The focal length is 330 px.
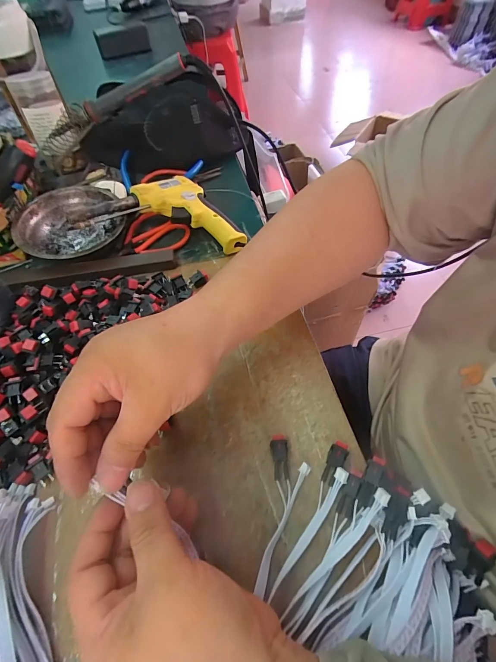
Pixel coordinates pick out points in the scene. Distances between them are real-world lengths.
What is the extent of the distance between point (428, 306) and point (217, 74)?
88.22 inches

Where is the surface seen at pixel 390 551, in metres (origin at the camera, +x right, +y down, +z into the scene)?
(0.096, 0.147, 0.219)

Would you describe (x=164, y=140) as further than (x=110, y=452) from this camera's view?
Yes

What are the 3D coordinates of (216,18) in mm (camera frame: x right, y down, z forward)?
(-145, -1432, 1501)

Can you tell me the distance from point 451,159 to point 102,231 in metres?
0.371

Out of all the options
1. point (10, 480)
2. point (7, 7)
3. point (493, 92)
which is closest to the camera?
point (493, 92)

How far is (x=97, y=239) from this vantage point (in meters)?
0.408

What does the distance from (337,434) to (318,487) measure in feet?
0.154

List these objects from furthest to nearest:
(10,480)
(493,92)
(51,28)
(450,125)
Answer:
(51,28) > (10,480) > (450,125) > (493,92)

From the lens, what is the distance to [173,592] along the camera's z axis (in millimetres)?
155

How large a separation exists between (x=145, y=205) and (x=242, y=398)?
0.272 metres

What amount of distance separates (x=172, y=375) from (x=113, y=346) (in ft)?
0.126

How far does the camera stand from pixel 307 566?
22.7cm

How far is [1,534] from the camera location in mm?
228

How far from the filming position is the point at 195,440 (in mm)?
278

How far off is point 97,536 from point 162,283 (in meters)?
0.242

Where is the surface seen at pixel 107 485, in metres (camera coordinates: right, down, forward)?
(-0.083, 0.091, 0.193)

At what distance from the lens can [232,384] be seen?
0.310 meters

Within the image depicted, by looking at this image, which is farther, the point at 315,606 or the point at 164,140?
the point at 164,140

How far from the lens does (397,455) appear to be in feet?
0.980

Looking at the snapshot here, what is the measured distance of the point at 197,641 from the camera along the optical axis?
0.147 meters

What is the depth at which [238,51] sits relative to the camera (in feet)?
6.920

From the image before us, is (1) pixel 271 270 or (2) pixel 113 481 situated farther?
(1) pixel 271 270
